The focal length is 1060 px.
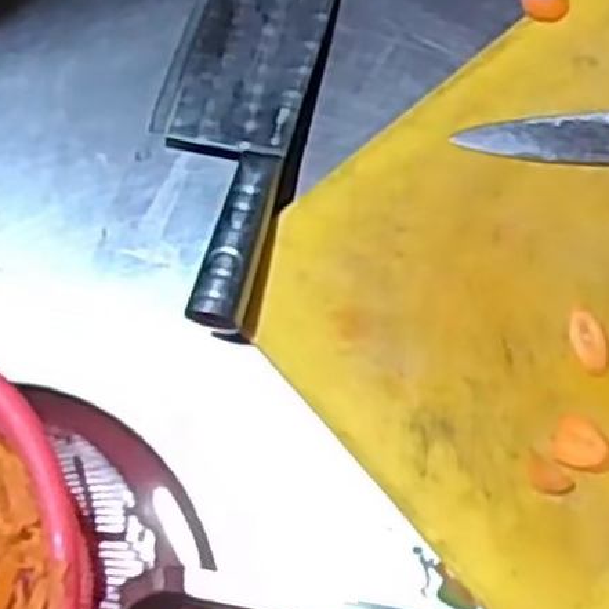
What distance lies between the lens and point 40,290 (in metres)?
0.620

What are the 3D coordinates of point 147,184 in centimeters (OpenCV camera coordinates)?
(-8.9, -6.9, 63.4)

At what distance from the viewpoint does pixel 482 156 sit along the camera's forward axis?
59.1cm

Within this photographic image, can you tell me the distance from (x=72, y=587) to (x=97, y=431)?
16.5 centimetres

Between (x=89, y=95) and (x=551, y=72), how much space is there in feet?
0.887

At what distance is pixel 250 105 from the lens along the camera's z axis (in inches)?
24.42

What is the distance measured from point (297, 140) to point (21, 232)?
165mm

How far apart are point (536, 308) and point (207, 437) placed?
192 millimetres

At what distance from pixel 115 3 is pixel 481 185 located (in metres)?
0.252

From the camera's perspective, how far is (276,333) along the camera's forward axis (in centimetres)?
58.1

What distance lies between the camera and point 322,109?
0.631 meters

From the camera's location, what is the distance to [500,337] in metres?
0.562

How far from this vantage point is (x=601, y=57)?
600 mm

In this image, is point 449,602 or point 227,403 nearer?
point 449,602

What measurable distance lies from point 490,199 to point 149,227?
7.69 inches

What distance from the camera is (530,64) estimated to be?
1.990ft

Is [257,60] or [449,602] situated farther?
[257,60]

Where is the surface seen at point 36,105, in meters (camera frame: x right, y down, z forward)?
(-0.154, -0.116, 0.656)

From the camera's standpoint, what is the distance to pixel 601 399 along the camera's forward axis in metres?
0.546

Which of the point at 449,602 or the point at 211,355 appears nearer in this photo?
the point at 449,602

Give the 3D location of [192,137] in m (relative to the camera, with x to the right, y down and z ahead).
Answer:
(-0.061, -0.094, 0.620)
